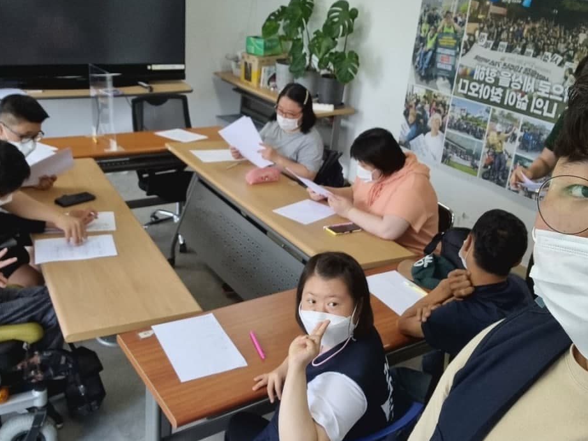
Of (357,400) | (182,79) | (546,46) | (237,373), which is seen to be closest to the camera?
(357,400)

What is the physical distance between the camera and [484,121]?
12.5ft

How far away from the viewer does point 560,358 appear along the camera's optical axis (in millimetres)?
755

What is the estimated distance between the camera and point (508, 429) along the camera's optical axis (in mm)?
749

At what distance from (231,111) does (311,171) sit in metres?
3.12

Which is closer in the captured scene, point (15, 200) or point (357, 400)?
point (357, 400)

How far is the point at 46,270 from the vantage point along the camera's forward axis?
6.53ft

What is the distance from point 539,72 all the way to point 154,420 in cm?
298

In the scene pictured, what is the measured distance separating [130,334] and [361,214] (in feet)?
3.89

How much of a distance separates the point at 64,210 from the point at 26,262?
14.1 inches

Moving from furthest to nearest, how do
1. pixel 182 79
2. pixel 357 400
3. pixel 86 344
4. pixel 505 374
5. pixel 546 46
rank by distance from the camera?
1. pixel 182 79
2. pixel 546 46
3. pixel 86 344
4. pixel 357 400
5. pixel 505 374

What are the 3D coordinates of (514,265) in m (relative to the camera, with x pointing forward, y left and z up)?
(1.74, -0.65, -0.13)

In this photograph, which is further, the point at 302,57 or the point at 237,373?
the point at 302,57

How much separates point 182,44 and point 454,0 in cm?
244

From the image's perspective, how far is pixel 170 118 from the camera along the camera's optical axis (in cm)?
402

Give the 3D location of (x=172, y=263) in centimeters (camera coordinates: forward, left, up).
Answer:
(360, 78, -27)

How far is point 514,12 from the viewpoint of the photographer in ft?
11.5

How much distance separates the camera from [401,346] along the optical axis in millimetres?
1839

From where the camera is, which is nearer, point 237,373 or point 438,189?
point 237,373

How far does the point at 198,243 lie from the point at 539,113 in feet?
7.20

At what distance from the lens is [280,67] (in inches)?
191

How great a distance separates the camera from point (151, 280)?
1.99 m

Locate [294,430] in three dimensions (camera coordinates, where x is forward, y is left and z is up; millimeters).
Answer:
(1197, 1, -434)
